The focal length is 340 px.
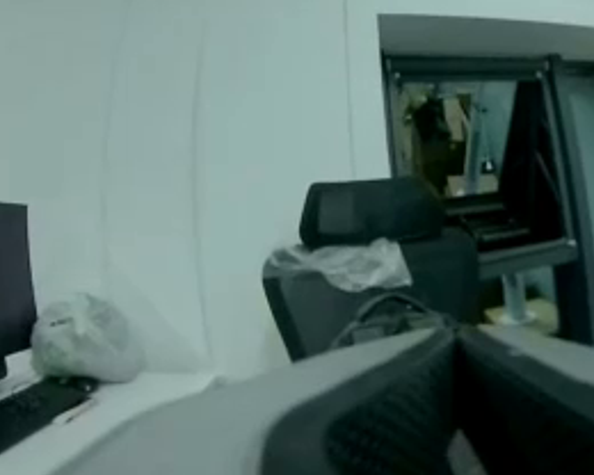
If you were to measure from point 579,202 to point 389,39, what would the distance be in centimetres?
95.3

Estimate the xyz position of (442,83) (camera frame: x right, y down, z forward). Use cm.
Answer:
(53.2, -59.6, 116.2)

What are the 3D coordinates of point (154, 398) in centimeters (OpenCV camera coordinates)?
(-34.9, 37.7, 85.1)

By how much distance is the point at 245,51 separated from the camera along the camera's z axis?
39.00 inches

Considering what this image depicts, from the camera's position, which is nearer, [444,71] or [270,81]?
[270,81]

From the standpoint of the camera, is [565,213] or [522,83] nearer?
[565,213]

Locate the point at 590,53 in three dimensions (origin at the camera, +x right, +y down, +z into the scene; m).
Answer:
(1.156, -0.741, 0.922)

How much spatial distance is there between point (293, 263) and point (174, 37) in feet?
2.696

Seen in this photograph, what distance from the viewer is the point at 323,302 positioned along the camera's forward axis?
78.3cm

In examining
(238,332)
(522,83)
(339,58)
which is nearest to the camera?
(339,58)

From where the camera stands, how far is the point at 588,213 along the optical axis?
0.992 meters

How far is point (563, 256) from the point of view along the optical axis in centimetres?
107.0

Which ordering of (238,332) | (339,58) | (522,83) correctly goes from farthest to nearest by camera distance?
(522,83) → (238,332) → (339,58)

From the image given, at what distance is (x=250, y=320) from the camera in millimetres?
1020

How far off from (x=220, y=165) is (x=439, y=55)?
871 mm

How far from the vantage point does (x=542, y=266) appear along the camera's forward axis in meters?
1.091

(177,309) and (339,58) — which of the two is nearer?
(339,58)

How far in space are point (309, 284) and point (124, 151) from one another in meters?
0.716

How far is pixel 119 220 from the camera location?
1.087 m

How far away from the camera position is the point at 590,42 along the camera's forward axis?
848 millimetres

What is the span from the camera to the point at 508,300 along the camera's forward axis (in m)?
1.794

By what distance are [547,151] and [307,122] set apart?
0.984 m

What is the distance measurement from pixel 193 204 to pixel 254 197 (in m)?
0.183
